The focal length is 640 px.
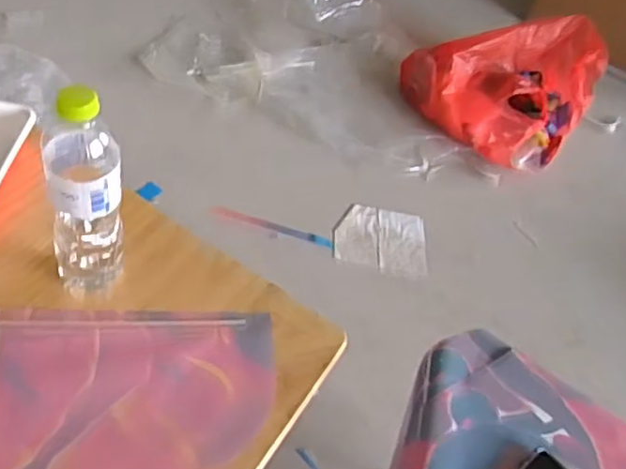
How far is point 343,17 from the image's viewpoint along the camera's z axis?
1961mm

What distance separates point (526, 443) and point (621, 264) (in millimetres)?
903

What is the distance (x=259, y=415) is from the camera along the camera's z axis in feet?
1.998

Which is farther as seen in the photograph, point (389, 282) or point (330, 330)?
point (389, 282)

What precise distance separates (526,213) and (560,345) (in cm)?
32.8

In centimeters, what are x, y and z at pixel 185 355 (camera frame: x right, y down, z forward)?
(-12.6, 11.7, 62.4)

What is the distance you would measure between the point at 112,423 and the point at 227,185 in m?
1.000

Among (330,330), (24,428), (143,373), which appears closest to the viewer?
(24,428)

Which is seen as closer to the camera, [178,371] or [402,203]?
[178,371]

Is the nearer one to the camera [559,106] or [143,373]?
[143,373]

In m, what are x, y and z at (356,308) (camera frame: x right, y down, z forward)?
(0.087, 0.153, 1.386)

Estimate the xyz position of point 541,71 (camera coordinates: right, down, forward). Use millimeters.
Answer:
(639, -465, 1851)

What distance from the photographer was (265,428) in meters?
0.603

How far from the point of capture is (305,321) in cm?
69.0

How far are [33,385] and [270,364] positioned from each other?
22.4cm

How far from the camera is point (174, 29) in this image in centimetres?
184.8

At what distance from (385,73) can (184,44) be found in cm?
61.1

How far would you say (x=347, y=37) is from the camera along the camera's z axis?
6.479 feet

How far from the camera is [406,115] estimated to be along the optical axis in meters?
1.760

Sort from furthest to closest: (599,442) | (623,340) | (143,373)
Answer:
(623,340) → (599,442) → (143,373)

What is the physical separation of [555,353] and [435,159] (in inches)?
21.02

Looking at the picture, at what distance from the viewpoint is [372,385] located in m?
1.329

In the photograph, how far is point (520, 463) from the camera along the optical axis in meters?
0.738
